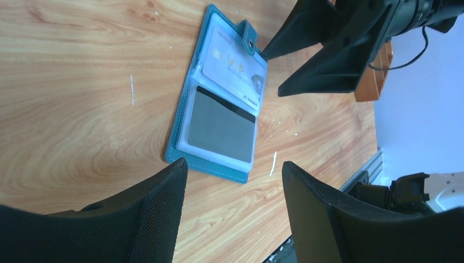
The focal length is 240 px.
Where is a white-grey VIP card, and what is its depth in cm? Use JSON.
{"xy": [232, 68], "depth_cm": 24.1}
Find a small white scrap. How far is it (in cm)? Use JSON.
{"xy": [276, 152], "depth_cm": 31.2}
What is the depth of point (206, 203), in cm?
22.5
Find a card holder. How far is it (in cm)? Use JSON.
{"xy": [213, 134], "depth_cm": 21.6}
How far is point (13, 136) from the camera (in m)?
0.13
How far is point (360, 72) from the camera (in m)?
0.23
